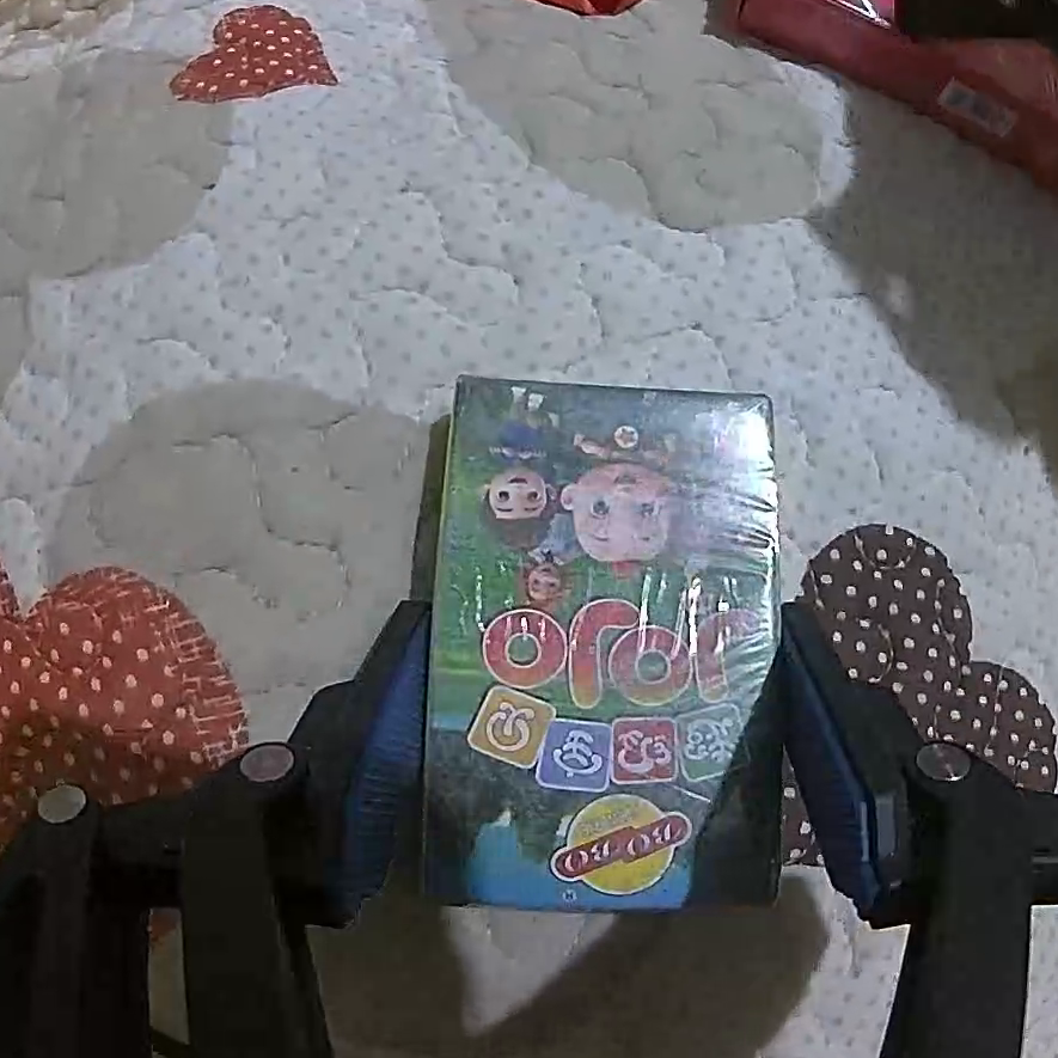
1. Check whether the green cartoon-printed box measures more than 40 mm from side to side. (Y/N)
Y
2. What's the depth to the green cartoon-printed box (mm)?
100
